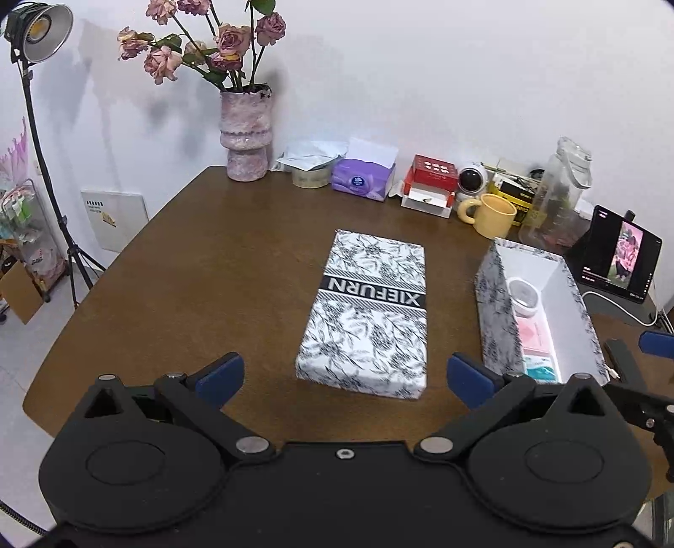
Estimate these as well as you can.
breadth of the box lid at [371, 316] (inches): 6
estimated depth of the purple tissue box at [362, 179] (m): 0.68
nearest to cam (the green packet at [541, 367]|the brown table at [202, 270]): green packet
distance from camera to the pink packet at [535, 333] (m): 0.43
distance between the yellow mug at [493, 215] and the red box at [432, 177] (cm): 16
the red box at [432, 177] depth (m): 0.65
